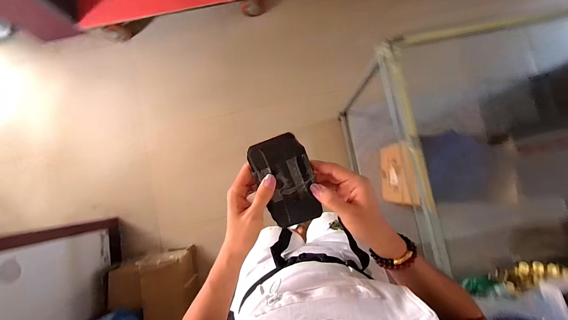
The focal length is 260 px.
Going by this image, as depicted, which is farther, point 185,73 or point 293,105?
point 293,105

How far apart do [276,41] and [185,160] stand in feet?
3.89

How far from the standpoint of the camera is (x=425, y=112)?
1755 mm

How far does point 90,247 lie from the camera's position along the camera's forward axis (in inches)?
51.63

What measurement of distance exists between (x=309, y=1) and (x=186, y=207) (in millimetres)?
1746

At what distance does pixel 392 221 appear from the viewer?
54.65 inches

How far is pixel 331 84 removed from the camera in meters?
2.14

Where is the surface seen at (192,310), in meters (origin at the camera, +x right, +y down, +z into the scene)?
(-0.137, 0.226, 0.390)

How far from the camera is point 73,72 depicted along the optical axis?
5.311 ft

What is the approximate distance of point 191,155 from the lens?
5.697 ft

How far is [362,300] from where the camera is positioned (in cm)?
30.0

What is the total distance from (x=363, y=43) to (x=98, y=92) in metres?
1.95

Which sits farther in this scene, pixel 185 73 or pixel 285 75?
pixel 285 75

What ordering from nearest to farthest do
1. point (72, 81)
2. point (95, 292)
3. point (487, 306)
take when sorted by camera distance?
point (487, 306)
point (95, 292)
point (72, 81)

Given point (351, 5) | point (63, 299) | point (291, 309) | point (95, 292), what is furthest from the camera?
point (351, 5)

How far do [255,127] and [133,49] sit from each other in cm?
92.9

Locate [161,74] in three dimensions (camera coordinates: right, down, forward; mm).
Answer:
(-834, -585, 1776)

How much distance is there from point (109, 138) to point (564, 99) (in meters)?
2.64

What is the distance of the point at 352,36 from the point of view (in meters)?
2.05

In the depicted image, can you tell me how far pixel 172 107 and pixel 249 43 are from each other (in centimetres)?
79.5

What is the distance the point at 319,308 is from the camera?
0.952 feet

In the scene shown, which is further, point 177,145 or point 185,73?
point 185,73

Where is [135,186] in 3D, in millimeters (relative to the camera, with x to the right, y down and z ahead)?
(-1021, 181, 1790)
